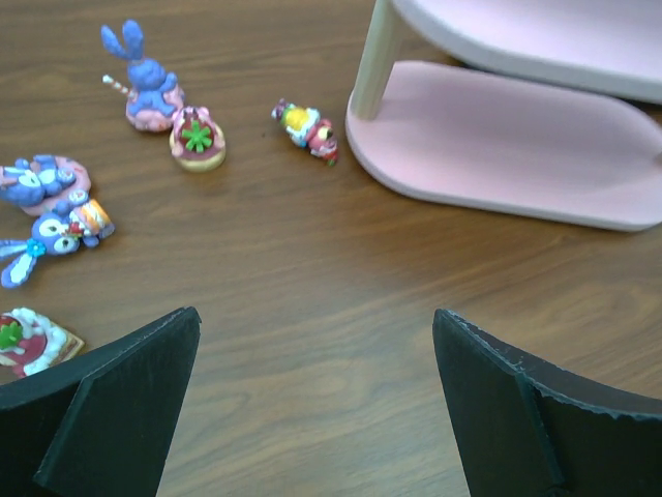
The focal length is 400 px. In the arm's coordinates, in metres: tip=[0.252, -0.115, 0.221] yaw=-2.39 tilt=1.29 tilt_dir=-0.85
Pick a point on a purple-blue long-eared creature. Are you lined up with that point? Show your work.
Purple-blue long-eared creature: at (150, 80)
Going straight down, the gripper lands at: (295, 388)
Error right in the picture ≈ -0.152 m
Error up in the picture ≈ 0.274 m
Picture right, in the arm's axes = (cos(yaw), sin(yaw)) = (cos(-2.39), sin(-2.39)) = (-0.731, -0.683)
Picture up, in the arm's axes = (-sin(yaw), cos(yaw)) = (0.683, -0.731)
Move = error right × picture right + error up × picture up = -0.152 × (-0.731, -0.683) + 0.274 × (0.683, -0.731) = (0.298, -0.096) m
New position = tip + move = (0.252, -0.115) + (0.298, -0.096) = (0.550, -0.211) m
Distance to move = √(0.298² + (-0.096)²) = 0.313 m
Lined up (within 0.02 m)? 0.313 ≥ 0.02, so no
